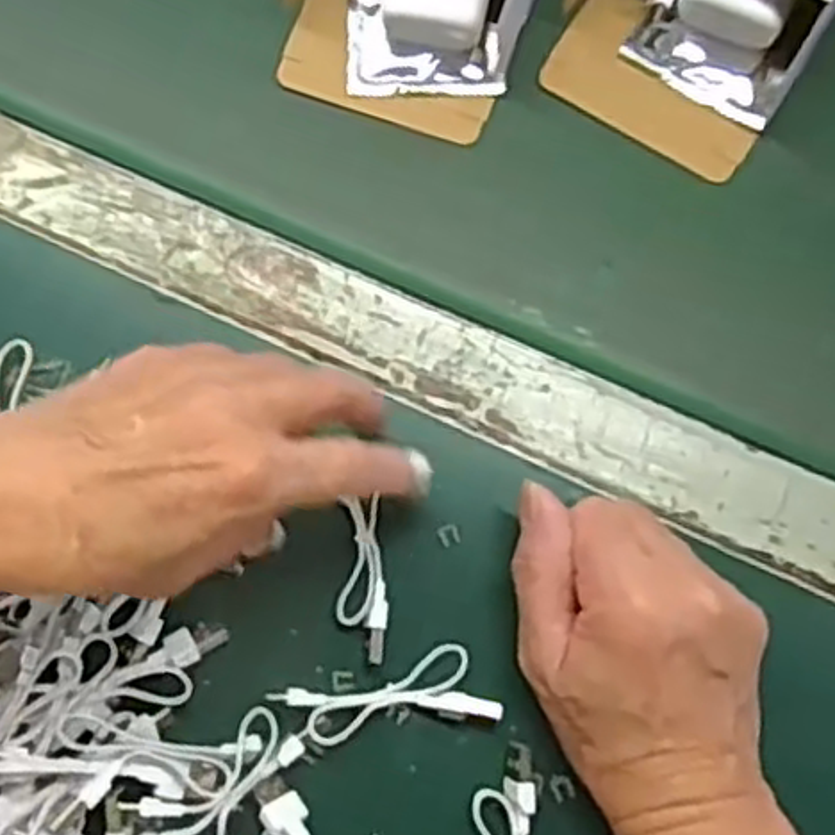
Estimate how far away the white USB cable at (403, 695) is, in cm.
38.7
